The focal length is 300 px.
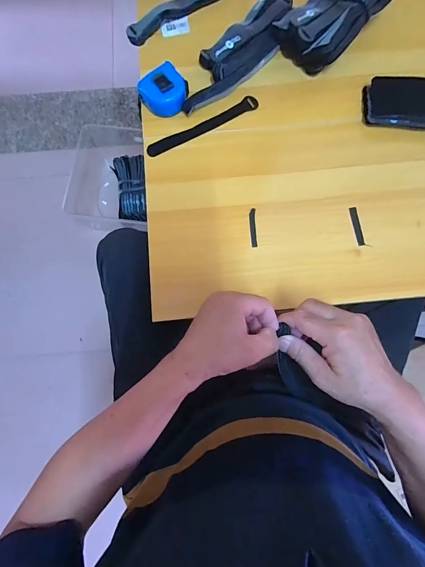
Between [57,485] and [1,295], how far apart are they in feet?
2.81

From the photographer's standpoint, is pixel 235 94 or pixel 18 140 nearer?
pixel 235 94

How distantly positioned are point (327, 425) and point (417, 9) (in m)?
0.80

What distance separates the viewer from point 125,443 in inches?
11.37

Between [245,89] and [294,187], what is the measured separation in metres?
0.19

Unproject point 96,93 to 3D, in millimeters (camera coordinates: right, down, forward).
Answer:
(-423, -691, 1105)

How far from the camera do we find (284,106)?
0.50 metres

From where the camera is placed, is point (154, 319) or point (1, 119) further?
point (1, 119)

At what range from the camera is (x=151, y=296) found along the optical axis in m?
0.43

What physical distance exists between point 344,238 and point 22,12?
1633mm

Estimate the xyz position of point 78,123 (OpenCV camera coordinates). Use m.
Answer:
(-0.476, -0.566, 1.074)

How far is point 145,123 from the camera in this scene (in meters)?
0.50

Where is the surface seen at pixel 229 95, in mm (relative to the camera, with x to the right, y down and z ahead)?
(29, -308, 498)

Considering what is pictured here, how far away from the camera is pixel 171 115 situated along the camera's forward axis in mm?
494

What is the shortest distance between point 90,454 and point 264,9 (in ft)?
2.32

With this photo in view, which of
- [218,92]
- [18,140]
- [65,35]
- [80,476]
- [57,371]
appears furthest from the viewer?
[65,35]

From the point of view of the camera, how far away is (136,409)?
0.952ft

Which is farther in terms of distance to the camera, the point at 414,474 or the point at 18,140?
the point at 18,140

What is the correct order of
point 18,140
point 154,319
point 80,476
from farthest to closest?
point 18,140
point 154,319
point 80,476

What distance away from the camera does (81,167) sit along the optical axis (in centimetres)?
100.2

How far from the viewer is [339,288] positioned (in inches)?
17.05

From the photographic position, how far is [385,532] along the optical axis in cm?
22.9

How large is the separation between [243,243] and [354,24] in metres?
0.38
